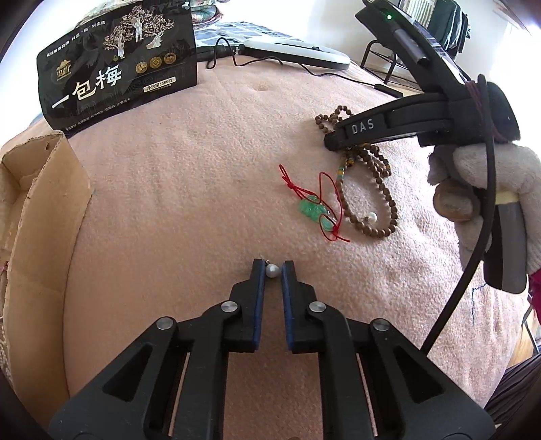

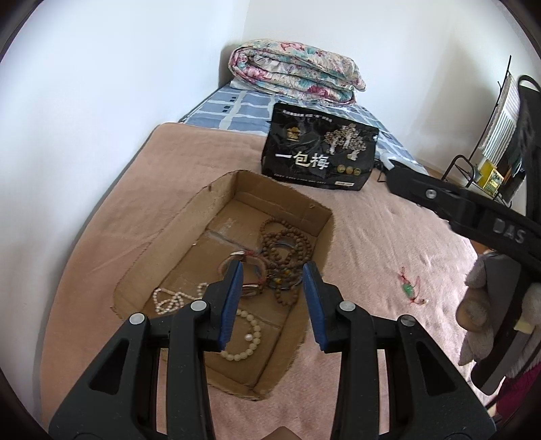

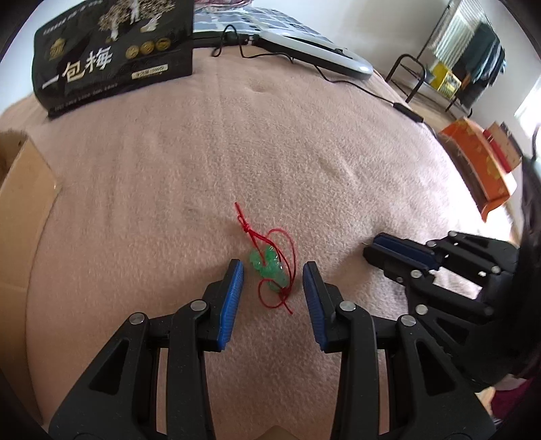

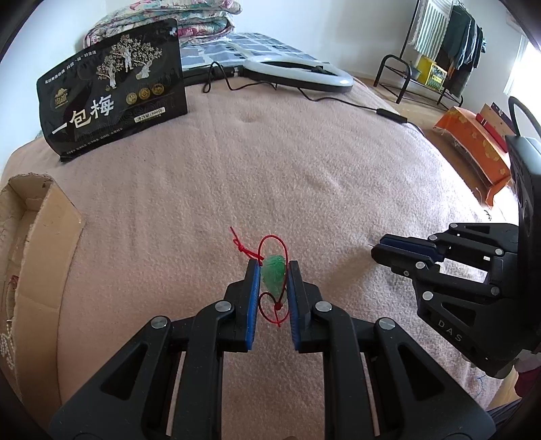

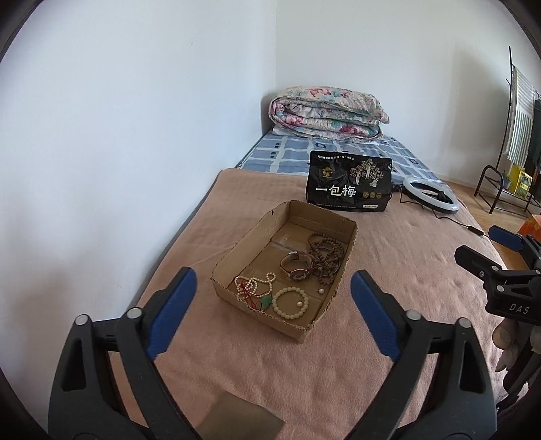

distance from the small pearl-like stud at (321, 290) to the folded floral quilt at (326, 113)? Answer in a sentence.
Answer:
The distance is about 1087mm.
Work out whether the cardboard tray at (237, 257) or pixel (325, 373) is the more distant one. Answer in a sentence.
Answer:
That would be the cardboard tray at (237, 257).
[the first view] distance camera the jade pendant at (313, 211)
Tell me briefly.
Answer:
148mm, roughly.
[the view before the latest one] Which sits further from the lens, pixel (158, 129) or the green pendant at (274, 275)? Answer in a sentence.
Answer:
It would be pixel (158, 129).
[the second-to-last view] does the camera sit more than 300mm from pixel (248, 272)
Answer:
no
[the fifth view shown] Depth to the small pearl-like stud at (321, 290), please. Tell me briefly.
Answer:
Roughly 331mm.
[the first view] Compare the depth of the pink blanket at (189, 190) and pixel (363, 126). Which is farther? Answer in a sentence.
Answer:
I'd go with the pink blanket at (189, 190).
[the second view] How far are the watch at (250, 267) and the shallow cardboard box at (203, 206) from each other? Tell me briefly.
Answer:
Close to 103mm.
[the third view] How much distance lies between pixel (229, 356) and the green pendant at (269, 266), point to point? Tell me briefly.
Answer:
Around 60mm.
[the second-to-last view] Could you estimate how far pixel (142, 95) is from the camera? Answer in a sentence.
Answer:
The camera is 206mm from pixel (142, 95).
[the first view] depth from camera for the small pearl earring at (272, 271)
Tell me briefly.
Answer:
Roughly 118mm from the viewpoint.
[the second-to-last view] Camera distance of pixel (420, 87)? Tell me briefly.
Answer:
Close to 1622mm.
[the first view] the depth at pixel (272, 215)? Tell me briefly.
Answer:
142mm.
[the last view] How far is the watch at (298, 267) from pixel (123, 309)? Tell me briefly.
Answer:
342mm or so.
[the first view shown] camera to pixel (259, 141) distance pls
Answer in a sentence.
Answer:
I'd say 184mm.
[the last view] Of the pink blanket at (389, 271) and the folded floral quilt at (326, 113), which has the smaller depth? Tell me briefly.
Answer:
The pink blanket, it seems.
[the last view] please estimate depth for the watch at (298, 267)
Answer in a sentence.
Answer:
I'd say 378mm.
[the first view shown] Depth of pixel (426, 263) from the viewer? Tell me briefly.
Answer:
Depth: 137mm.
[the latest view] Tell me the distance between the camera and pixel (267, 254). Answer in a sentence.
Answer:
Pixel (267, 254) sits about 407mm away.
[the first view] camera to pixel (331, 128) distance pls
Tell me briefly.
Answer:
About 206mm from the camera.
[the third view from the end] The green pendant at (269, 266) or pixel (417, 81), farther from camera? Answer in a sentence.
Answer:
Pixel (417, 81) is deeper.
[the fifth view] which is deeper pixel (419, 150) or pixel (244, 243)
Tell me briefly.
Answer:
Pixel (419, 150), by depth.
